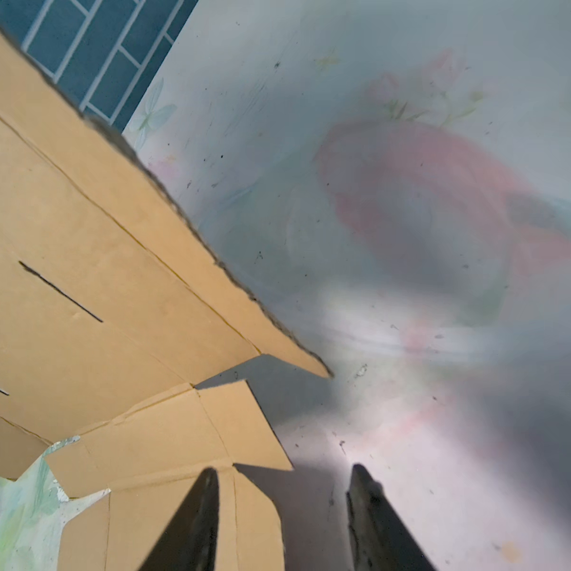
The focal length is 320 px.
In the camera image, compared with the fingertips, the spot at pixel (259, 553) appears lower.
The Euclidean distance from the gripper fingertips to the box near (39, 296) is 5.4in.
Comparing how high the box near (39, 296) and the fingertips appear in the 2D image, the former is higher.
